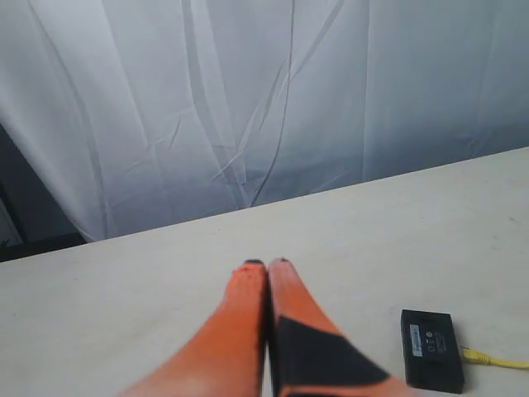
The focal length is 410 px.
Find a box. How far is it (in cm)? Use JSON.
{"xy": [430, 348], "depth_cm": 43.3}
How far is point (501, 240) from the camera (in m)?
0.599
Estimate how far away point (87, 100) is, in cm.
64.1
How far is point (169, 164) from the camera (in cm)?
73.4
